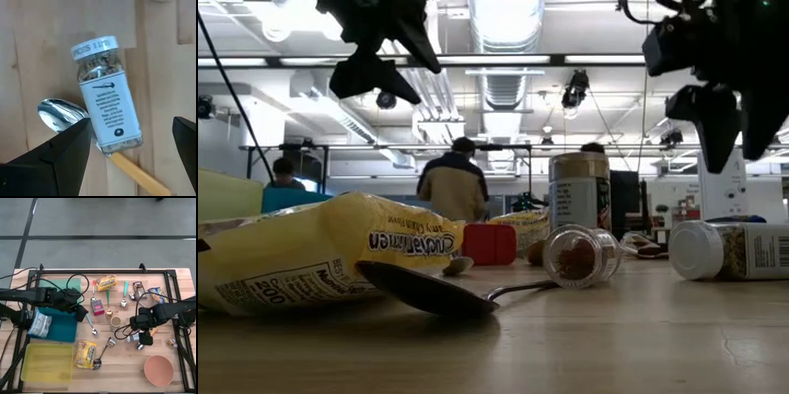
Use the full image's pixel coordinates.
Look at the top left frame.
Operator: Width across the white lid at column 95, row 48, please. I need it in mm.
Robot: 11mm
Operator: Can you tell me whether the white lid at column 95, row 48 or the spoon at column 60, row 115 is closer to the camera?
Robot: the white lid
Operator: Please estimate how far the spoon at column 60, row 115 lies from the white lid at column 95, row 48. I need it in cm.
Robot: 8.3cm
